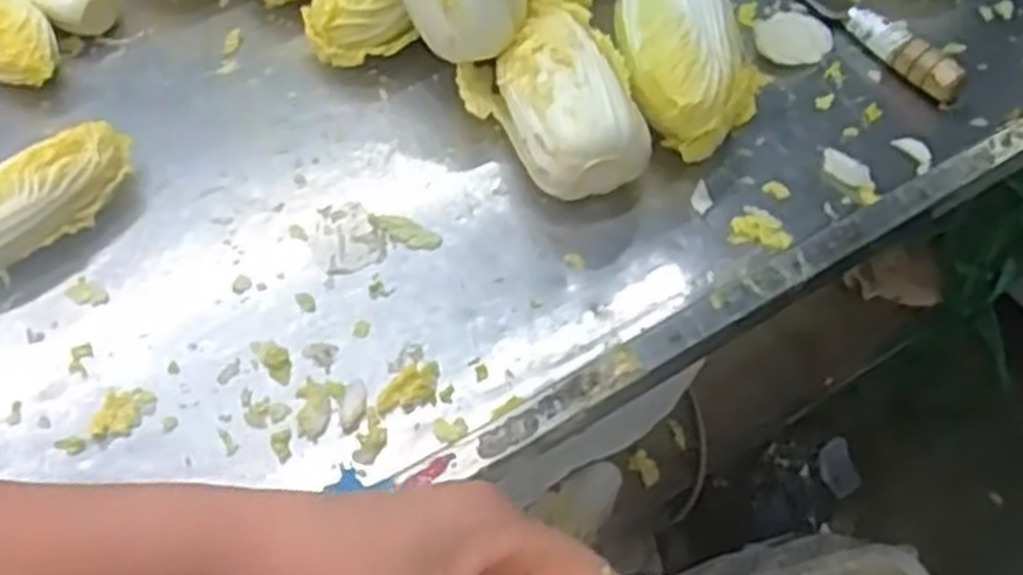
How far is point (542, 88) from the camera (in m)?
0.576
